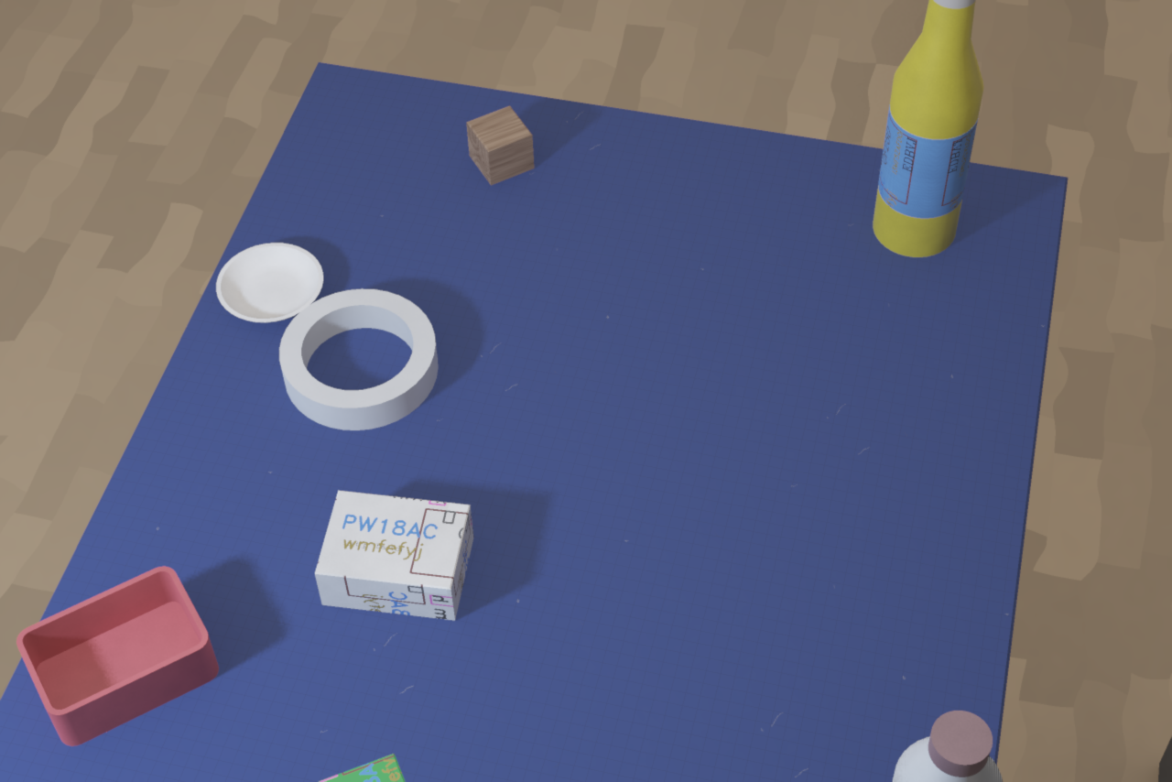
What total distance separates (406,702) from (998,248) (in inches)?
21.44

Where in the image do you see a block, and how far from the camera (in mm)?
[500,145], 1374 mm

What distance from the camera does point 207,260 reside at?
249.7 centimetres

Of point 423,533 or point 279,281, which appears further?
point 279,281

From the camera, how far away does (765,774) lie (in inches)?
42.98

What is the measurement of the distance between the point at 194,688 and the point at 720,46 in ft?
5.92

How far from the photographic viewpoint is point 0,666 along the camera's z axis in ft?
6.93

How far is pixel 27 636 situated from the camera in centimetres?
112.1

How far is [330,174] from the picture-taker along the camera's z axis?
4.625 feet

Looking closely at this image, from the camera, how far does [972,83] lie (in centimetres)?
123.5

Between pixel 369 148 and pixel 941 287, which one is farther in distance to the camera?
pixel 369 148

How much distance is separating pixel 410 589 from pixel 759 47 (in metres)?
1.76

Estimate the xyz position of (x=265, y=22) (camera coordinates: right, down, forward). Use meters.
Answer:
(-0.477, -0.549, 2.800)

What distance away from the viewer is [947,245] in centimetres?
134.8

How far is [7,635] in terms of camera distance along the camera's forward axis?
2.14 meters

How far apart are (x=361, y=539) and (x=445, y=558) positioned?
2.14 inches

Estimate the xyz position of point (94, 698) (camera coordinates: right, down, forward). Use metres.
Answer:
(-0.285, 0.178, 1.089)
